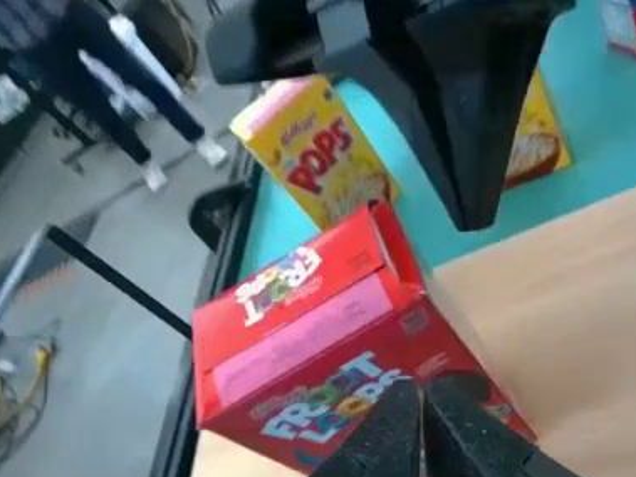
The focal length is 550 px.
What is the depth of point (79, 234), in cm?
333.3
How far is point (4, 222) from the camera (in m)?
4.31
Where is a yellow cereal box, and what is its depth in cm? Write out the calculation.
Pixel: (296, 128)
Edge pixels: (284, 185), (355, 123)
Apparent size = sqrt((355 - 284)^2 + (185 - 123)^2) = 94 px
Physical size: about 6.8 cm
Distance = focal length * physical size / apparent size = 550 * 6.8 / 94 = 39.8 cm
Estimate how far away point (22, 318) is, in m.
3.07
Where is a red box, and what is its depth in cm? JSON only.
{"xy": [329, 328], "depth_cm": 12.7}
